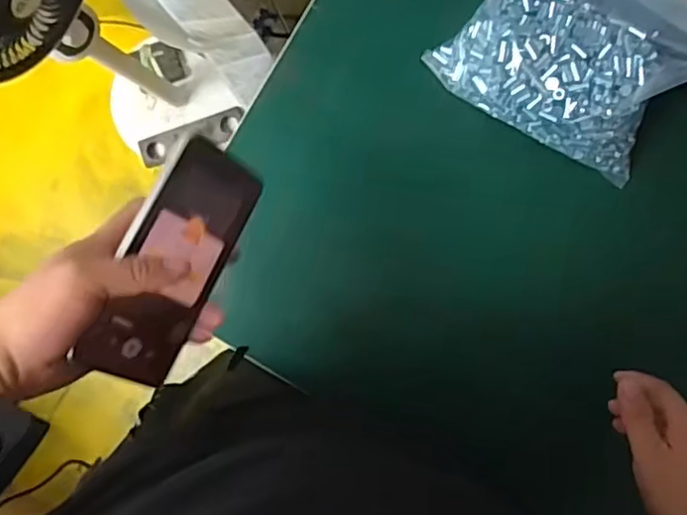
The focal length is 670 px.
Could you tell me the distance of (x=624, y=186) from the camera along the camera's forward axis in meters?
0.63

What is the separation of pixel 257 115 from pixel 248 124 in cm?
1.3

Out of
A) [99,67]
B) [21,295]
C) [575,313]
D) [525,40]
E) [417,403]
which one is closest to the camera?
[21,295]

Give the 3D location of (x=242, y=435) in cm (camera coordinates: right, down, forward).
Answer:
(-5.7, 10.2, 39.0)

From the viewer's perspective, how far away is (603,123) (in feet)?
1.82

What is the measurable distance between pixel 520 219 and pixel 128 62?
3.133 ft

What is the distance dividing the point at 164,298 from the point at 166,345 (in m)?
0.03

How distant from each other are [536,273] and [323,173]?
0.24 meters

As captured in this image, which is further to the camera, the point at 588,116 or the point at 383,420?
the point at 383,420

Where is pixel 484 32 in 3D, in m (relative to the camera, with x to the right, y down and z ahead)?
(0.122, -0.195, 0.563)

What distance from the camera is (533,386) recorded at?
620 millimetres

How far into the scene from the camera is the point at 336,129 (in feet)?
2.25

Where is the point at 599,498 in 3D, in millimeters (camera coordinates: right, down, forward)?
(211, 198, 547)

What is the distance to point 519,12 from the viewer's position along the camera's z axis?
0.55m

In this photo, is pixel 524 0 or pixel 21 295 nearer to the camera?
pixel 21 295

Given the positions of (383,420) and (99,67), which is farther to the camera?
(99,67)

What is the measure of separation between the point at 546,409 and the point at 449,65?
331 mm

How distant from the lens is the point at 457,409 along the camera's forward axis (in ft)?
2.15

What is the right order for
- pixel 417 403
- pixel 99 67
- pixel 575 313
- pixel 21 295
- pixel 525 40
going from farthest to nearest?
pixel 99 67 > pixel 417 403 > pixel 575 313 > pixel 525 40 > pixel 21 295

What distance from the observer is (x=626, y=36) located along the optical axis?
0.55 meters

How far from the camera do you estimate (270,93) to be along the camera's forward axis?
656 millimetres

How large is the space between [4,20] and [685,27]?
0.68m

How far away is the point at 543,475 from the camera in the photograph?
59.0 cm
